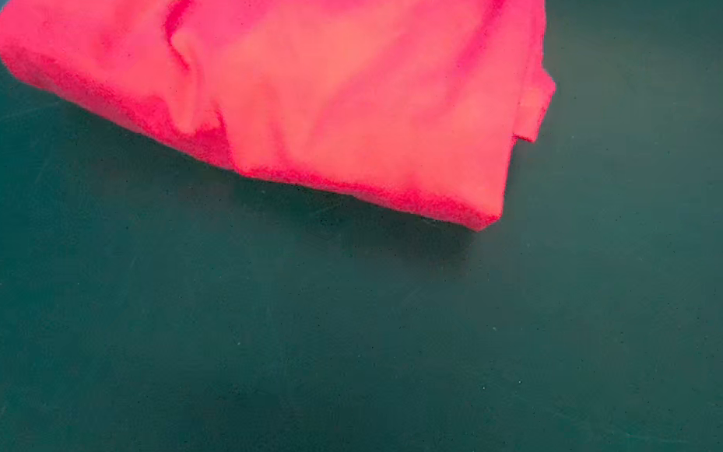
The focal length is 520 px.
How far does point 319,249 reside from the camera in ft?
0.66

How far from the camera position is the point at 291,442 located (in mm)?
165

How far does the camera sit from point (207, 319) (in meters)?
0.18

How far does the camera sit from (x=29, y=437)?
0.16 metres

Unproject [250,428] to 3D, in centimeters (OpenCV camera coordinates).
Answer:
(-3.6, 6.1, 16.6)

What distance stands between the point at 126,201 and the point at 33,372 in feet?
0.22

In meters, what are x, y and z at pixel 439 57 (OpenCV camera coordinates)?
(0.028, -0.059, 0.201)

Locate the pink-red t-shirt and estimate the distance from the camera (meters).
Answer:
(291,17), 0.200 meters

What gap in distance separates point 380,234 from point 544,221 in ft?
0.22

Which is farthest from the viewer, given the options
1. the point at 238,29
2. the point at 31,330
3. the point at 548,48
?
the point at 548,48

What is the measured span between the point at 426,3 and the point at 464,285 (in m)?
0.11

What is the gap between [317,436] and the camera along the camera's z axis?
0.17 metres

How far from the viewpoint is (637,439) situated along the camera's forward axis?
17.9 centimetres

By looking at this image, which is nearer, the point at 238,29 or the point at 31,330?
the point at 31,330

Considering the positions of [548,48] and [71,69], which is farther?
[548,48]

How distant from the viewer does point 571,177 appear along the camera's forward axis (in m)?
0.23

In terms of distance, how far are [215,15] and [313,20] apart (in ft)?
0.13

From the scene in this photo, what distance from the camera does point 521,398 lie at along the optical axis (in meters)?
0.18
